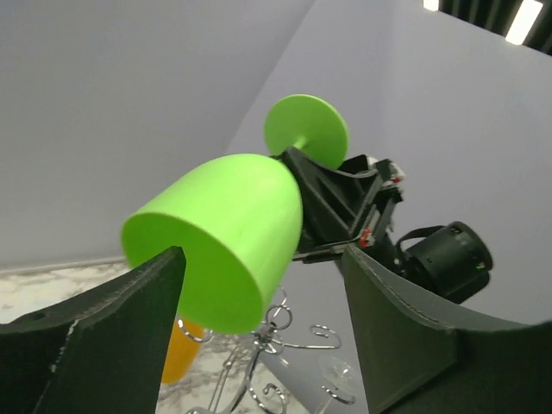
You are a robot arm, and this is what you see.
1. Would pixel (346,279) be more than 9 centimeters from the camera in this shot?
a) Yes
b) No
a
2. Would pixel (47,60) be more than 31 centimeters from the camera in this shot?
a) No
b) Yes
b
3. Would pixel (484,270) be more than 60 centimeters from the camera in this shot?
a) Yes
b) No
b
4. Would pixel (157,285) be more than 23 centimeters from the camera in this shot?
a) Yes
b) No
b
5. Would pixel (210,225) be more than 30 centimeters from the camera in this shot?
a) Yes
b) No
b
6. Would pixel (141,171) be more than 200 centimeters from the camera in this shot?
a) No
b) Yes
a
